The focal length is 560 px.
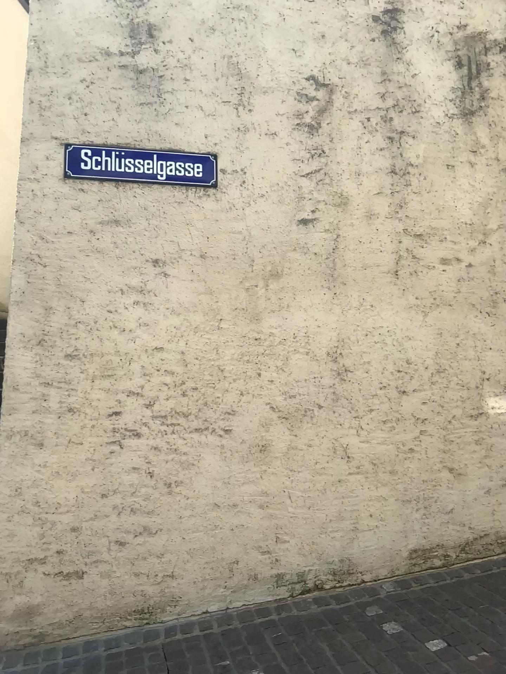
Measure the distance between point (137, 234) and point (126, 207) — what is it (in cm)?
17

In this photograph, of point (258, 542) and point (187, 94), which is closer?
point (258, 542)

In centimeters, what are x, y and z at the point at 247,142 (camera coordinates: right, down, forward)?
(-4, -122, 356)

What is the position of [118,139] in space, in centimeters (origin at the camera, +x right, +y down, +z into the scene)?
(-82, -118, 339)

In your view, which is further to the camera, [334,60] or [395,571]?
[334,60]

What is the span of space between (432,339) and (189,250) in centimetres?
164

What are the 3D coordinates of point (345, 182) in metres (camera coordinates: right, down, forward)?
(0.59, -0.99, 3.64)

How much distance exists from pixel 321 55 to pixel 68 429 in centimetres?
287

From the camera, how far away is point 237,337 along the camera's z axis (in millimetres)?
3365

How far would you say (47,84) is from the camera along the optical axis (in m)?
3.35

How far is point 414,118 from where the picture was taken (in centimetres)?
380

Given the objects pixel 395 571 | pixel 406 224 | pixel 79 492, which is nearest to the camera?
pixel 79 492

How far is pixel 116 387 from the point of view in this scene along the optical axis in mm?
3180

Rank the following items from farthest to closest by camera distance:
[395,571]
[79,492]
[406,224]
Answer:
[406,224], [395,571], [79,492]

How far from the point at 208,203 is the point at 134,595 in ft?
7.48

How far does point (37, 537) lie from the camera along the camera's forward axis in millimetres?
2992

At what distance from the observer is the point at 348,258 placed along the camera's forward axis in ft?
11.7

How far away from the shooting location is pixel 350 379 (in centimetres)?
347

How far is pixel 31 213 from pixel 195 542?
209cm

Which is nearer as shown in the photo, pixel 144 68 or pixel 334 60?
pixel 144 68

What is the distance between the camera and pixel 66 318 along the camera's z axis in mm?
3180

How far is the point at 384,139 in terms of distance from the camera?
373 centimetres

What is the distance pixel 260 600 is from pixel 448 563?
3.85 feet
